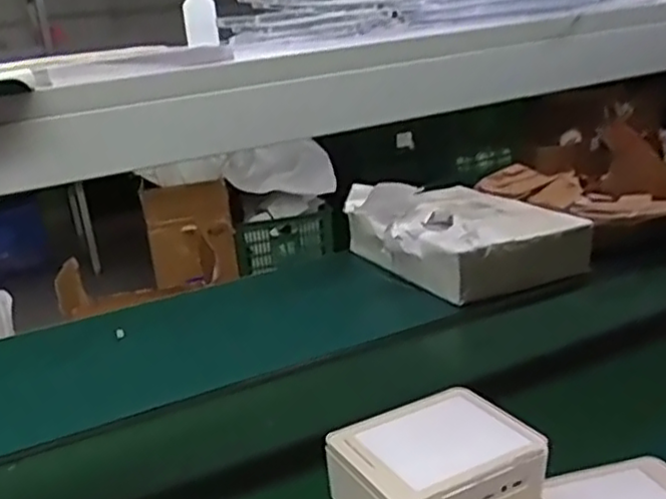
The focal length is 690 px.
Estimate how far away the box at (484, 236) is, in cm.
130.9
